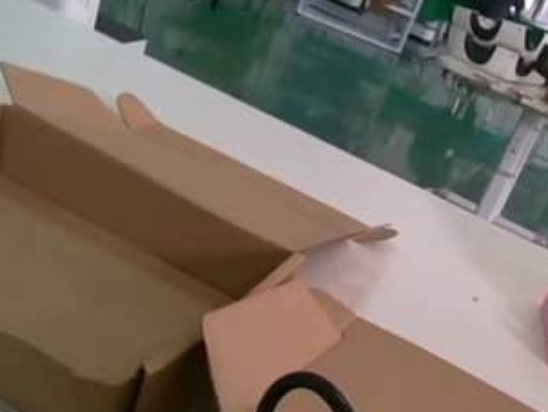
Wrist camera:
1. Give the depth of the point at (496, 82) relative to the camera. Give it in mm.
1822mm
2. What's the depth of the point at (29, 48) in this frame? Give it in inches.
32.2in
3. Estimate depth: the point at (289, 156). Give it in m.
0.766m
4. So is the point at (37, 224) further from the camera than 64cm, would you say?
no
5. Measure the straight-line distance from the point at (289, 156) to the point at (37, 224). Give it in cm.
33.4cm
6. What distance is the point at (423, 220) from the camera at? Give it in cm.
71.5cm
